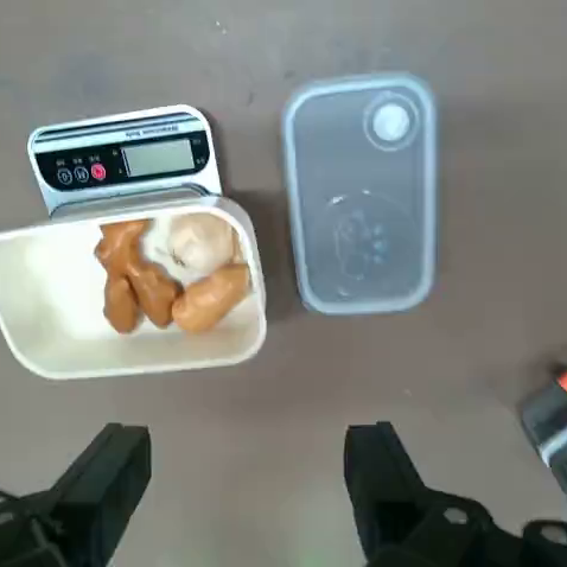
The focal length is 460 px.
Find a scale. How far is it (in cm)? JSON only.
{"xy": [153, 151], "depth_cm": 34.9}
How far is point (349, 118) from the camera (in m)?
0.343
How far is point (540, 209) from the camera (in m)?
0.362
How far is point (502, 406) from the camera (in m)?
0.444
